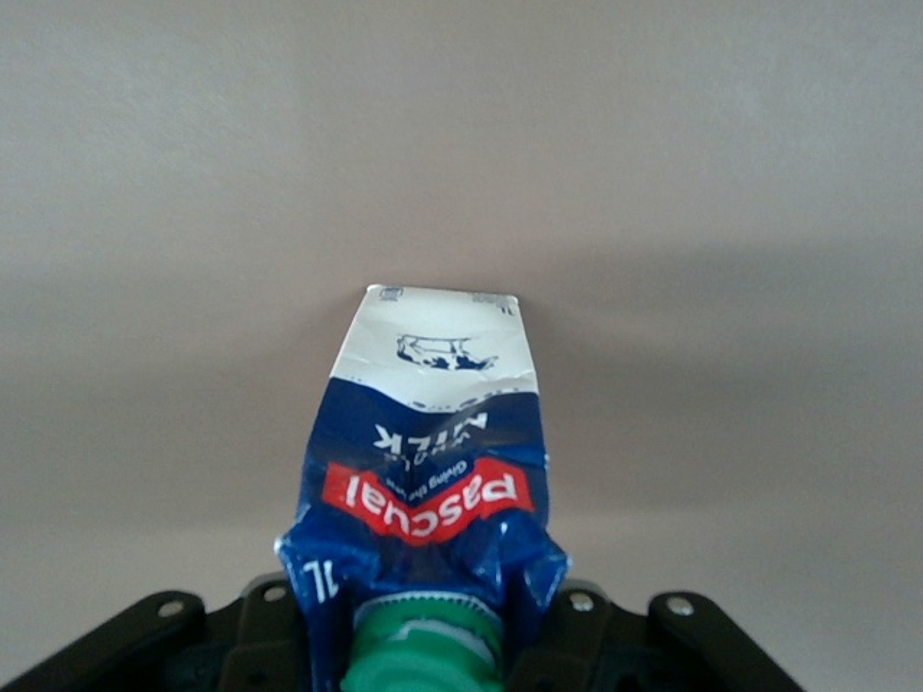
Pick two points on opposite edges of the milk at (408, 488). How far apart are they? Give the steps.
Real size ≈ 6.3 cm
Edge pixels: (300, 489), (545, 487)
Size in the image = sqrt((545 - 300)^2 + (489 - 487)^2) = 245 px
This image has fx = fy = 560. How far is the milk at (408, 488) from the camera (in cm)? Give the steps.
Distance = focal length * real size / size in the image = 560 * 6.3 / 245 = 14.4 cm
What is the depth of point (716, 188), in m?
0.274
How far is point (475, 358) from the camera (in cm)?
22.8
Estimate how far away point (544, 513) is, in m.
0.140
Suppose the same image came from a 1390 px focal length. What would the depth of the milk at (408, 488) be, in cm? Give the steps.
Distance = focal length * real size / size in the image = 1390 * 6.3 / 245 = 35.7 cm
